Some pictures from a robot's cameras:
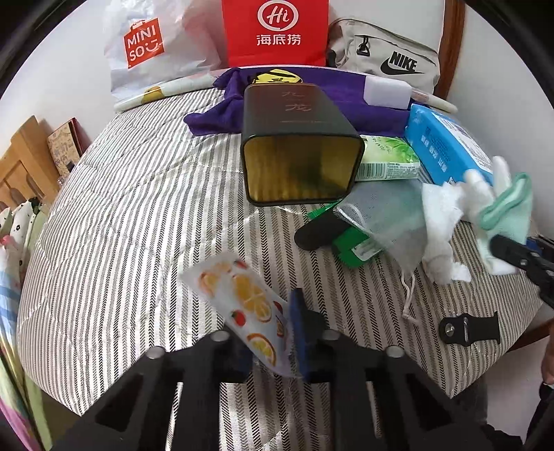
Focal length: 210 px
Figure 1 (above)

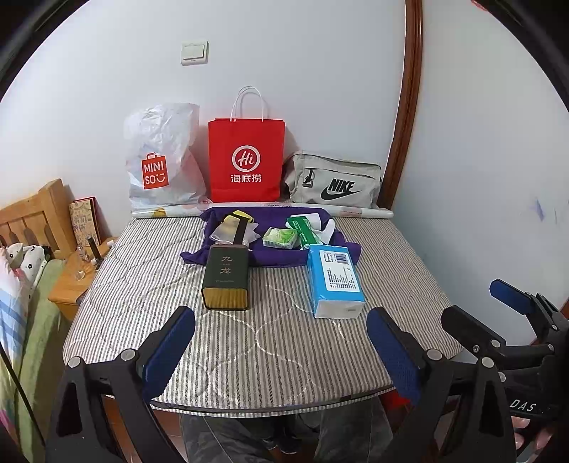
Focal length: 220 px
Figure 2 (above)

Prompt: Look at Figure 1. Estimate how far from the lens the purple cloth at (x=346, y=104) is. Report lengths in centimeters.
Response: 20.0

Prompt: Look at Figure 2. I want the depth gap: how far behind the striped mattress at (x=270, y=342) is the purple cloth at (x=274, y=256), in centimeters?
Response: 12.9

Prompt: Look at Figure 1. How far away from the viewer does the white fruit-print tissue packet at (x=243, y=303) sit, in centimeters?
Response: 8.9

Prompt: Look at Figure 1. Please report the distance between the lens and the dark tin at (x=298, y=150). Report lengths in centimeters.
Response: 12.2

